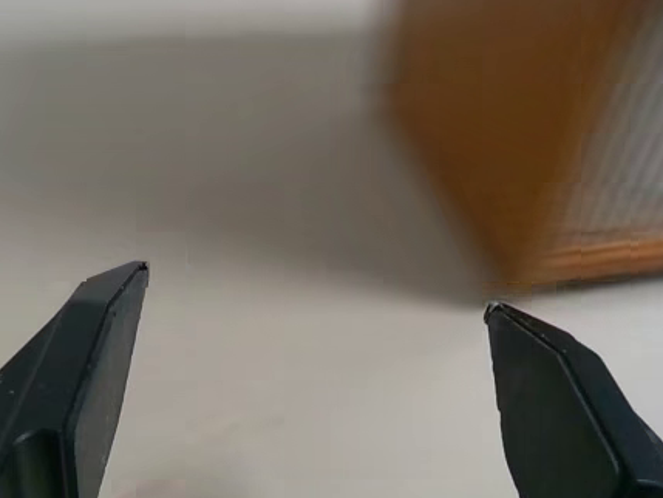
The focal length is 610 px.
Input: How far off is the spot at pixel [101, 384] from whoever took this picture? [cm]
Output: 7.6 cm.
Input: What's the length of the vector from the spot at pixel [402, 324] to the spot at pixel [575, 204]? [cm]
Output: 6.1 cm.
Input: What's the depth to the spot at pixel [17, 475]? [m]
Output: 0.063 m.
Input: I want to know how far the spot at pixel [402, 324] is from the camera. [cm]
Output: 19.0 cm.
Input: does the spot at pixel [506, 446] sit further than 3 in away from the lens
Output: Yes.
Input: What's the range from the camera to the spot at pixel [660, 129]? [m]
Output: 0.172 m.
